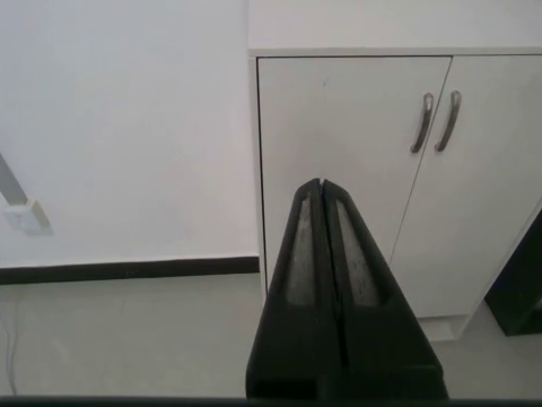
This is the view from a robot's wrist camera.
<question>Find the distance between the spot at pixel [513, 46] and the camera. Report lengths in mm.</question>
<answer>Approximately 414 millimeters.</answer>
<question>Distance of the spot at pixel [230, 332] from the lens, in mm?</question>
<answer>Approximately 943 millimeters.</answer>
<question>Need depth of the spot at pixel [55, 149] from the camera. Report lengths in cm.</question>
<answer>Approximately 77.7 centimeters.</answer>
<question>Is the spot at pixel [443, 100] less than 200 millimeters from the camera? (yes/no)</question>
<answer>No.</answer>
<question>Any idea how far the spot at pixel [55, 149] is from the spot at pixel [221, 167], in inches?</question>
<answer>Approximately 13.2 inches.</answer>
